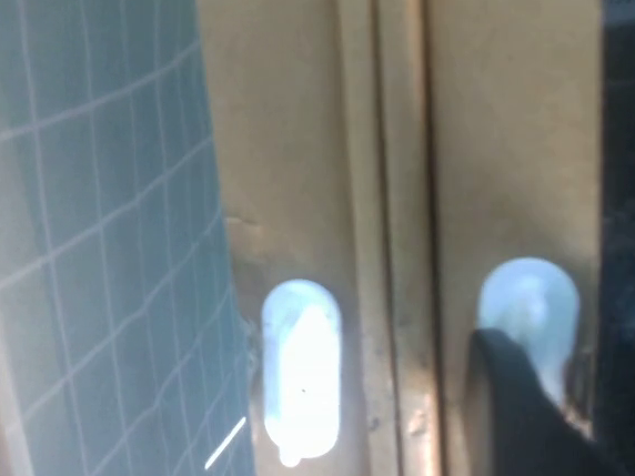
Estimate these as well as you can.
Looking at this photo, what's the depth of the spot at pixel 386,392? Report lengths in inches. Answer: Estimated at 5.5 inches.
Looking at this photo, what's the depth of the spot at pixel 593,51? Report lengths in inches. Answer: Estimated at 4.6 inches.
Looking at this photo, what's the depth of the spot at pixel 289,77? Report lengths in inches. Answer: Estimated at 5.1 inches.
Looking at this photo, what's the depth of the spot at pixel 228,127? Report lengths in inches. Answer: Estimated at 5.4 inches.
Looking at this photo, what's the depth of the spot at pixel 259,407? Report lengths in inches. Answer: Estimated at 6.0 inches.
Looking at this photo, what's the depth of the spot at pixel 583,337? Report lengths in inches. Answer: Estimated at 5.0 inches.
